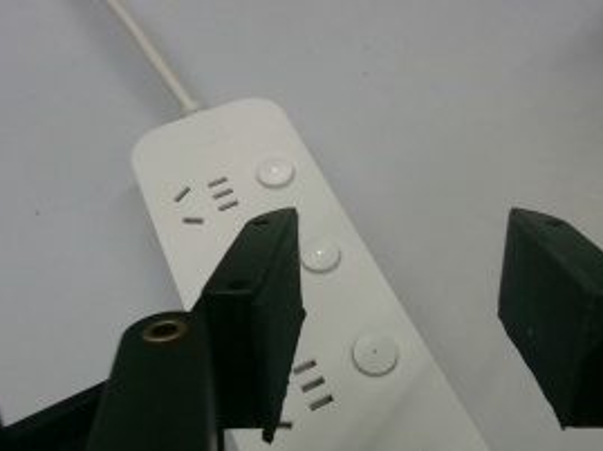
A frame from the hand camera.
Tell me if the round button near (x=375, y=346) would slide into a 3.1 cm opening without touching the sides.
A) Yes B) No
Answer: A) Yes
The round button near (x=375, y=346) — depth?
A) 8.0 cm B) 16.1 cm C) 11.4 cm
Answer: B) 16.1 cm
